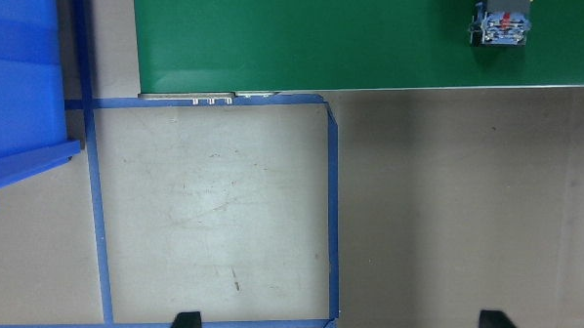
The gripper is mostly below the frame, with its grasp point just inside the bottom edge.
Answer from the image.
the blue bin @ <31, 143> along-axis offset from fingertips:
9.1 inches
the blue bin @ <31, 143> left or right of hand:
Left
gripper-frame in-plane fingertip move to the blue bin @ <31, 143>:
Left: 9.9 inches / up: 1.7 inches
